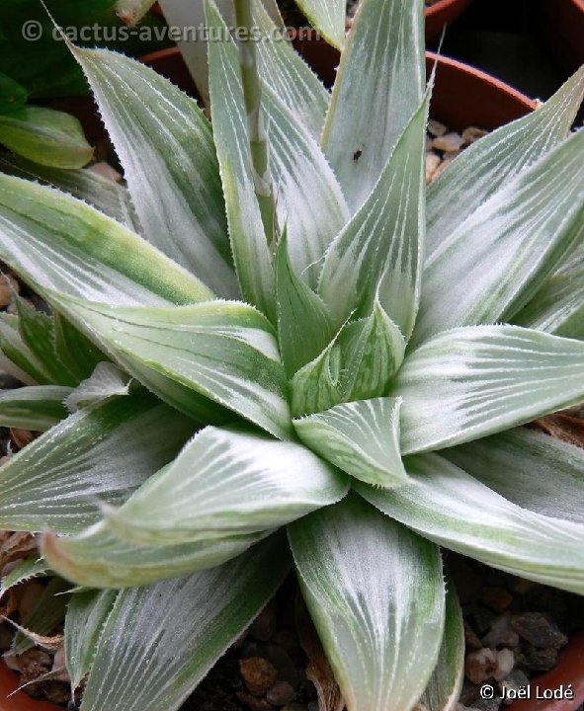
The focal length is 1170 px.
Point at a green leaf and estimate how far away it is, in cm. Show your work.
Location: (166, 163)
Opposite edges: (107, 50), (229, 297)
Size in pixels = √((229 − 107)² + (297 − 50)²) = 275 px
Physical size ≈ 3.6 cm
Distance from the camera = focal length × physical size / size in pixels = 1170 × 3.6 / 275 = 15.3 cm
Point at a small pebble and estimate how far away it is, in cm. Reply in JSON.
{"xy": [539, 630], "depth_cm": 15.5}
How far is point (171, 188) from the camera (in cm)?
15.4
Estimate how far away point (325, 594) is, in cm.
13.2
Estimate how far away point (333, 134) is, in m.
0.158
